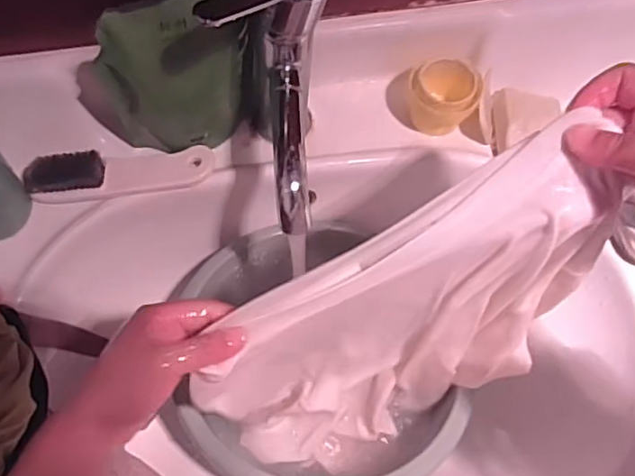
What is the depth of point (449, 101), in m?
0.52
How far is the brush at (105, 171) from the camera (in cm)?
55.3
